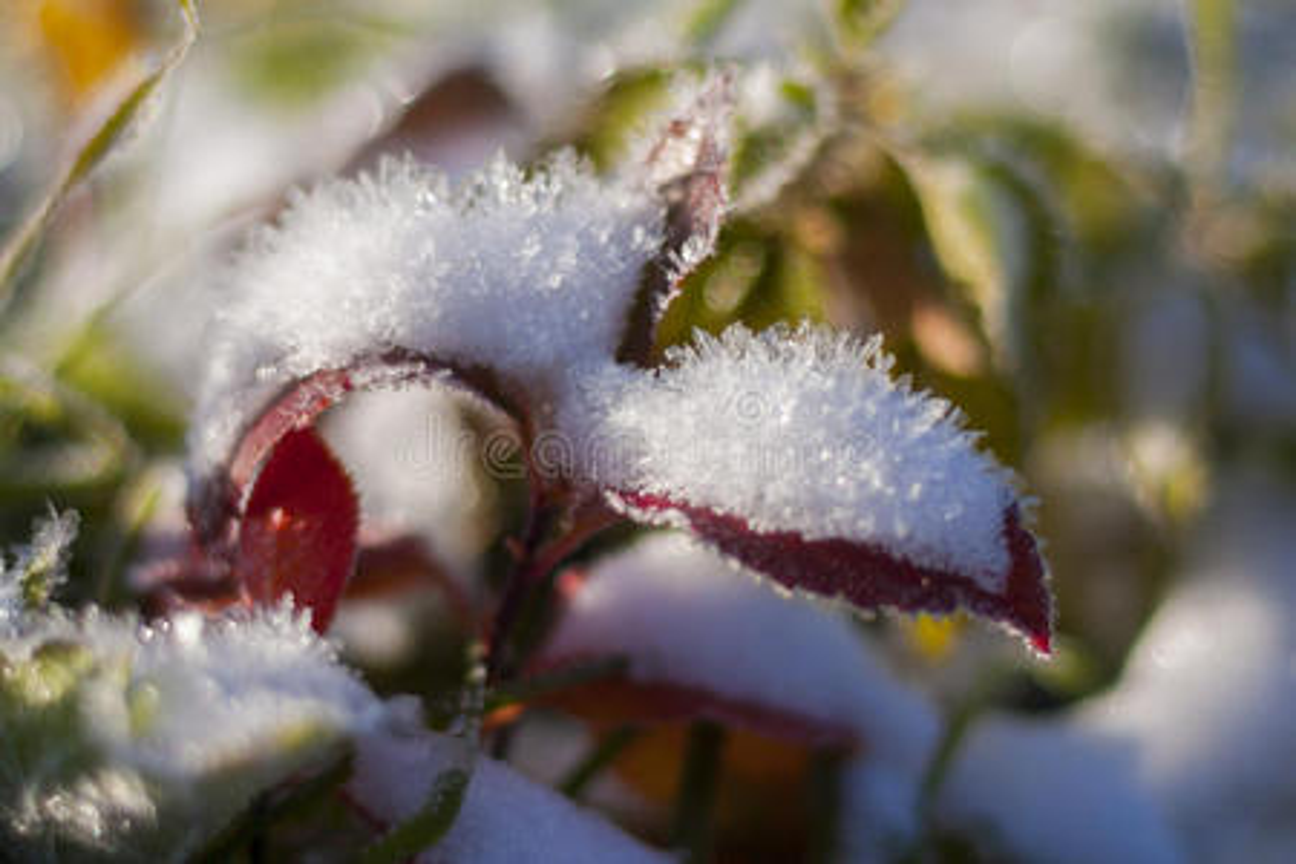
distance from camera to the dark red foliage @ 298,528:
5.8 in.
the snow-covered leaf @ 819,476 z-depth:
5.1 in.
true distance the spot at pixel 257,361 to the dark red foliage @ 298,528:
0.5 in.
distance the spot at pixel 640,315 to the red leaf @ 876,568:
1.1 in.
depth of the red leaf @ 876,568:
5.1 in.
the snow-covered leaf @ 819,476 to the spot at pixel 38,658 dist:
1.9 in.
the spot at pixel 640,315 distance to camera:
5.7 in.
